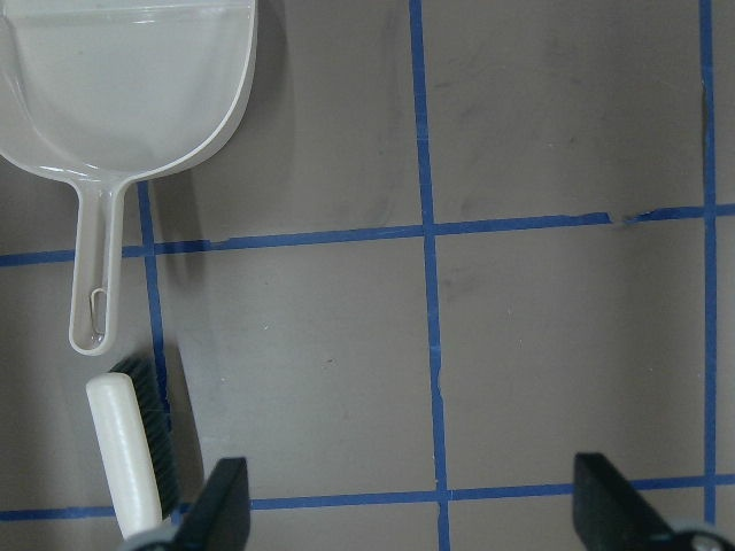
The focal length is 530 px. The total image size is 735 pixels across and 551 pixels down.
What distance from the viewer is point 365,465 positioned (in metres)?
0.477

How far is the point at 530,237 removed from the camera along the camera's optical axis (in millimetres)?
452

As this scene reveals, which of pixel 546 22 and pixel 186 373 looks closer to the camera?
pixel 546 22

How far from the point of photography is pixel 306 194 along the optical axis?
455mm

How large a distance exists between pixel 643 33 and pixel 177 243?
429 millimetres

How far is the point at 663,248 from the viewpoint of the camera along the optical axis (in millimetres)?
450

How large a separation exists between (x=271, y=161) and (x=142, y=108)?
11.8cm

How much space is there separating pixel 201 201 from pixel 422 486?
319mm

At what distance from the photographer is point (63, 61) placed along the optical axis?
445mm

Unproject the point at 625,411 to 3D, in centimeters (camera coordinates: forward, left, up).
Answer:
(46.4, -22.0, -12.3)

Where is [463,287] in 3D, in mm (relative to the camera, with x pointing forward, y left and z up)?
(458, -77, -14)

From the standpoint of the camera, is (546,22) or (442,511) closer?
(546,22)

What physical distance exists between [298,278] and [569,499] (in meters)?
0.312

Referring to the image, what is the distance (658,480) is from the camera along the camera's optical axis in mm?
469

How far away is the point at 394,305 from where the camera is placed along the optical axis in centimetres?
46.2

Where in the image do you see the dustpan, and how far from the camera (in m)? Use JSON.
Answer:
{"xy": [128, 86], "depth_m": 0.449}

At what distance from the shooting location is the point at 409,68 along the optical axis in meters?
0.442
